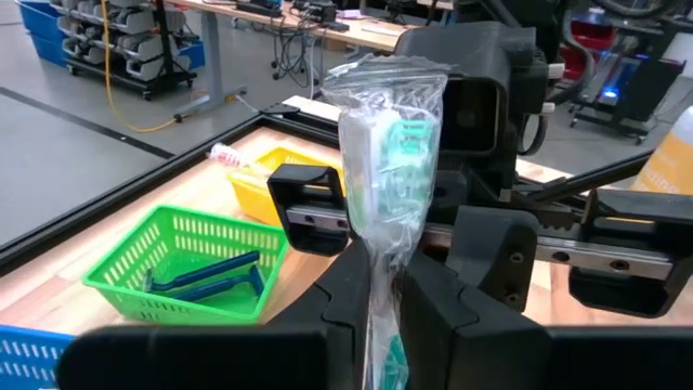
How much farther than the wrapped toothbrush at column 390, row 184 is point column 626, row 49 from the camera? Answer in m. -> Something like 3.1 meters.
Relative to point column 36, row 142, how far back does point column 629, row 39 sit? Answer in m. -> About 1.1 meters.
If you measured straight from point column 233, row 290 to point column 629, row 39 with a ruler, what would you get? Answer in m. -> ~4.2 meters
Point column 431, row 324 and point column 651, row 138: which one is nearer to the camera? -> Should be point column 431, row 324.
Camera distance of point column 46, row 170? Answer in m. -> Close to 1.9 meters.
